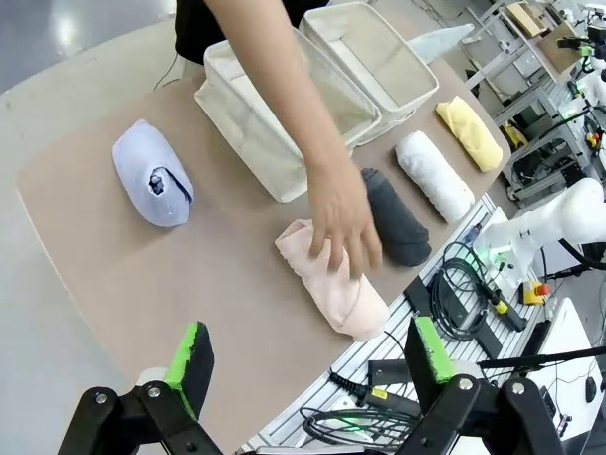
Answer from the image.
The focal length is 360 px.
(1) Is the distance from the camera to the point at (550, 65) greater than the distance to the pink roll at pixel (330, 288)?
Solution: Yes.
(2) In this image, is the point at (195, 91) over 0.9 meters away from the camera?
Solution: No.
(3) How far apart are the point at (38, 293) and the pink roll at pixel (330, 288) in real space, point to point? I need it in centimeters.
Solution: Approximately 120.3 centimeters.
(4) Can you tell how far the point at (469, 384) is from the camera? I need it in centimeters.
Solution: Approximately 9.0 centimeters.
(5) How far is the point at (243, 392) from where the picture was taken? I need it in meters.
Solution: Approximately 0.513 meters.
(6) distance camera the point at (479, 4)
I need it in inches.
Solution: Approximately 141.1 inches.
